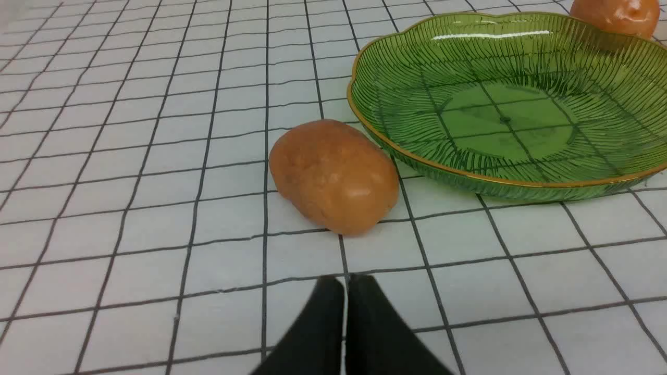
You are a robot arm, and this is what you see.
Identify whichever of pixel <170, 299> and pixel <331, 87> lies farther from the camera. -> pixel <331, 87>
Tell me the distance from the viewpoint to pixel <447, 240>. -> 11.4 inches
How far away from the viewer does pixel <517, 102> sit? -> 15.7 inches
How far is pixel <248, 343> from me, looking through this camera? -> 9.7 inches
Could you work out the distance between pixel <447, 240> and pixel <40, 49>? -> 20.6 inches
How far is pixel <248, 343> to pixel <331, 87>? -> 10.4 inches
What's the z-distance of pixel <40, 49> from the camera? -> 21.6 inches
